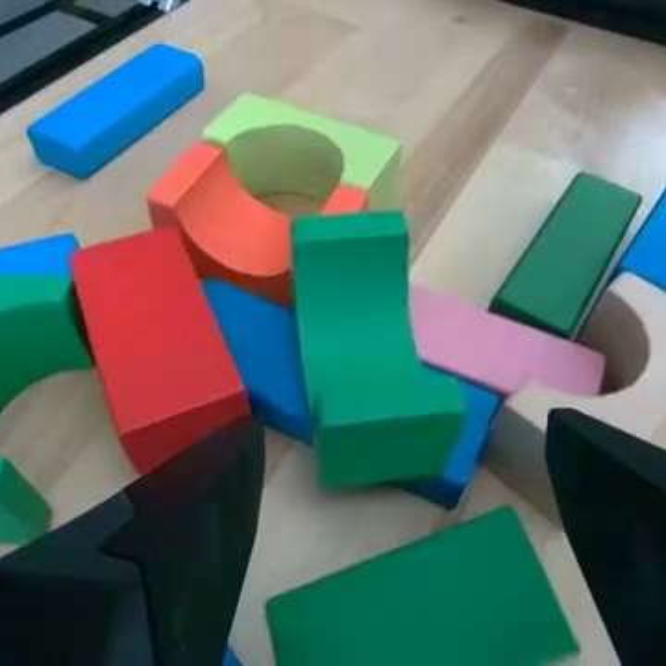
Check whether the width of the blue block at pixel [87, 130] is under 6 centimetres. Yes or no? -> Yes
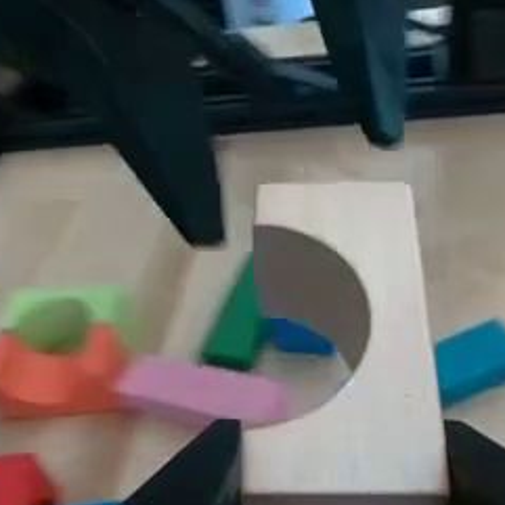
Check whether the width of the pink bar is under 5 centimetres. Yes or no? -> Yes
